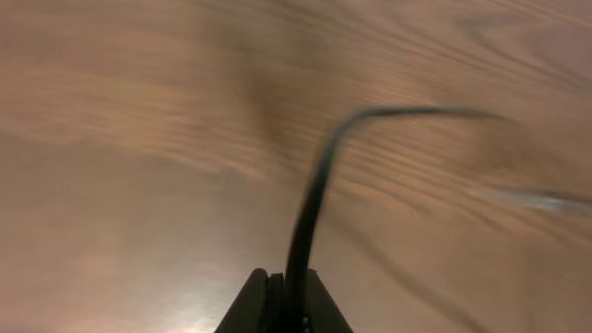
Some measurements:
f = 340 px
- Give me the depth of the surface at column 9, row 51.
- Roughly 36.4 cm from the viewpoint.
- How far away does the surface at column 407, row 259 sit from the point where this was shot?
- About 38.8 cm.
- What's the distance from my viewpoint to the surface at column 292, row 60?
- Close to 40.6 cm.
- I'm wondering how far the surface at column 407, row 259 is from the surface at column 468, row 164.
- Estimated: 13.8 cm.
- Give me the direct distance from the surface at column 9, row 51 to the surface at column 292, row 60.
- About 31.6 cm apart.
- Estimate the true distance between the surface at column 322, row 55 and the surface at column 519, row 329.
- approx 39.0 cm
